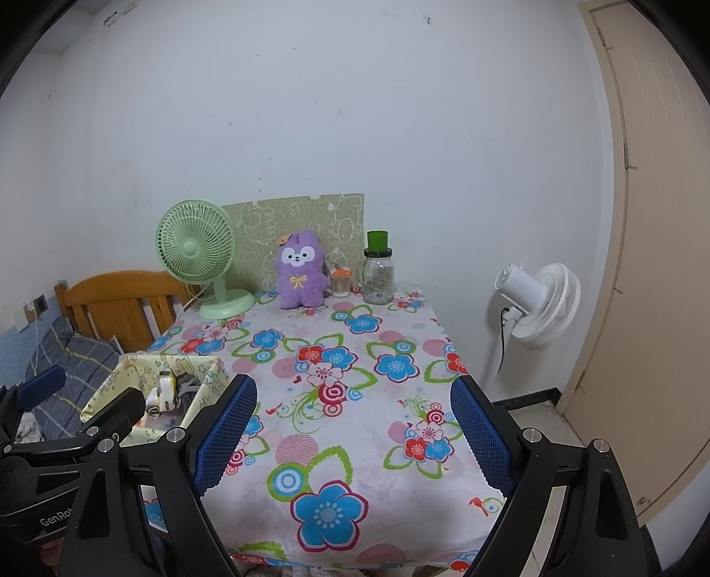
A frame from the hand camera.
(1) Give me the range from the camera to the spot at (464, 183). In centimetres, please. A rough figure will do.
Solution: 73cm.
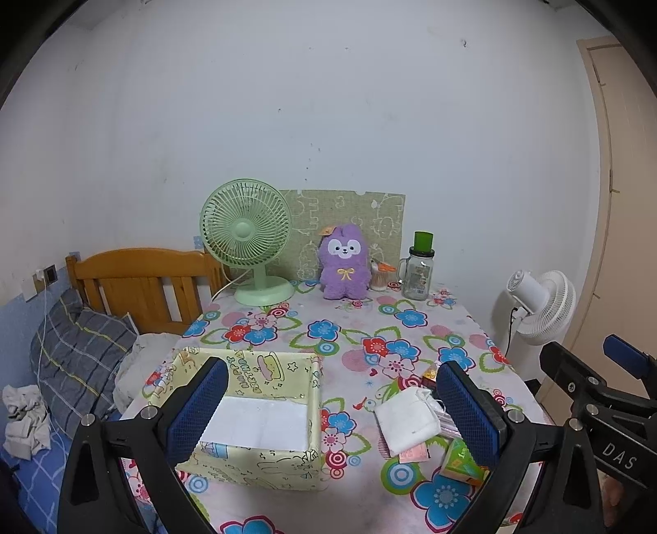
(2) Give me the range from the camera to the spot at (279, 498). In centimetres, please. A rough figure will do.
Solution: 21cm.
